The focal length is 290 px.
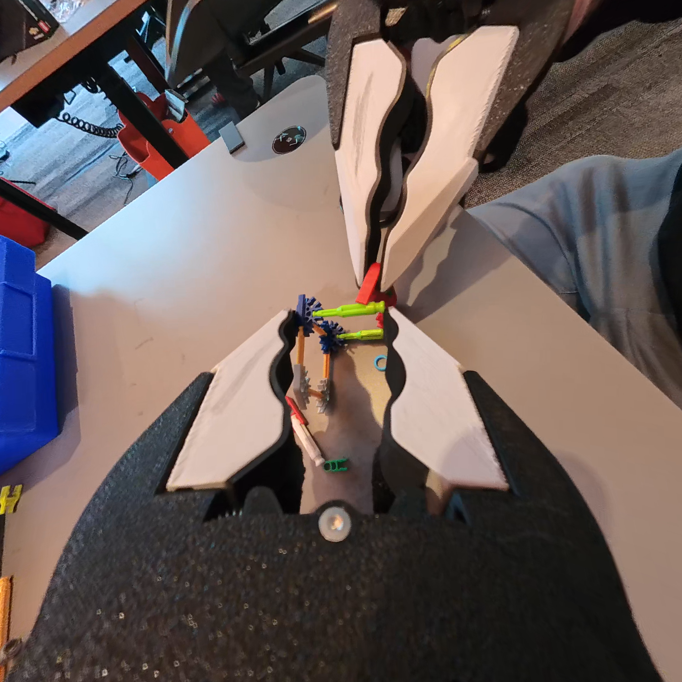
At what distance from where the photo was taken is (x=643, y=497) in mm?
120

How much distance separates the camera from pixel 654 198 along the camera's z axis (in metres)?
0.288

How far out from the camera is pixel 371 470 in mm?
155

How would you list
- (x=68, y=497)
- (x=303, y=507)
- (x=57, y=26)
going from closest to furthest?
(x=303, y=507) < (x=68, y=497) < (x=57, y=26)

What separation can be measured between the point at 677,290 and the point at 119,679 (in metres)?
0.372

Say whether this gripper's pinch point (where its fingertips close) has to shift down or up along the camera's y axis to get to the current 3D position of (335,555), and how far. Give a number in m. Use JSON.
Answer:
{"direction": "down", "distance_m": 0.051}

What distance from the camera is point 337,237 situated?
21.6 centimetres

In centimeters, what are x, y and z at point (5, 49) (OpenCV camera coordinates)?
(-109.0, -94.7, 93.0)

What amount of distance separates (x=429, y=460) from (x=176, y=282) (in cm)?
26.3

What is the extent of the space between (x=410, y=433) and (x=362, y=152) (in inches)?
4.77

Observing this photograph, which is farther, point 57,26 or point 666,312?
point 57,26

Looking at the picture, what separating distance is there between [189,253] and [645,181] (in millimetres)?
469

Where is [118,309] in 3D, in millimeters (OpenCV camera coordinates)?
(-206, -29, 265)

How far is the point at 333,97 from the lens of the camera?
130 mm

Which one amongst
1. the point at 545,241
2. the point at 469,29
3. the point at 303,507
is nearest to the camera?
the point at 469,29

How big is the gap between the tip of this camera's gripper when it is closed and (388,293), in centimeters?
3.1

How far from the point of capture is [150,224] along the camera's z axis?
295mm

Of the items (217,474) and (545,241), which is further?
(545,241)

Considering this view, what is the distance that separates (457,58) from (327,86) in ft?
0.183

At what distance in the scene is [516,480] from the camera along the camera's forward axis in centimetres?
6.2

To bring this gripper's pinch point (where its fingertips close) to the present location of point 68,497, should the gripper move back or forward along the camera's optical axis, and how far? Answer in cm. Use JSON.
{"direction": "forward", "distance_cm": 5.9}

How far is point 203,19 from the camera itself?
0.616 ft

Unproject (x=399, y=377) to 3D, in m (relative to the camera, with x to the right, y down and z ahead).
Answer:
(0.020, 0.013, 0.098)

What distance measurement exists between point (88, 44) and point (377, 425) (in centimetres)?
141.1

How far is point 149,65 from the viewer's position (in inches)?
64.31

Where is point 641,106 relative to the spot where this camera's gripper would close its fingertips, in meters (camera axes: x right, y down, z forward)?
(0.986, -0.754, 0.788)

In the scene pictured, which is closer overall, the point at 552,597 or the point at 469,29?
the point at 552,597
